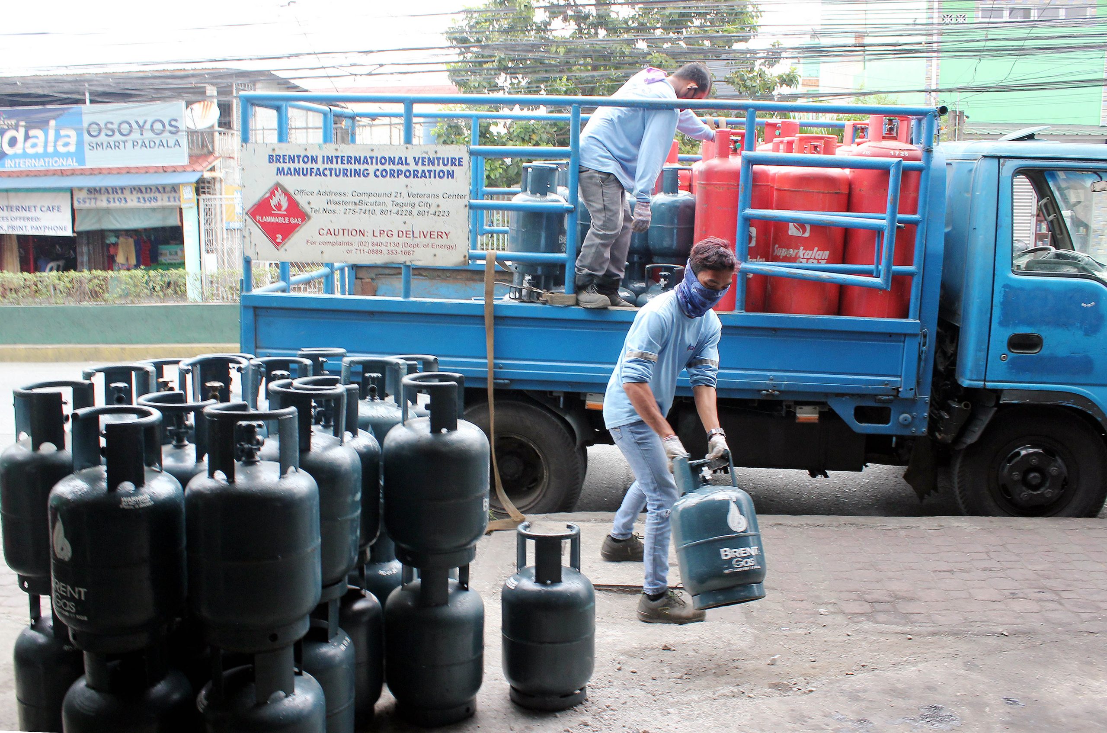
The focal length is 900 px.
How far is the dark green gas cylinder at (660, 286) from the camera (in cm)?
537.9
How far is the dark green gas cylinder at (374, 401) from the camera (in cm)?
343.8
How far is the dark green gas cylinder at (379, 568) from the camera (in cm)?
337.3
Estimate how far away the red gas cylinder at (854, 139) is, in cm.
625.8
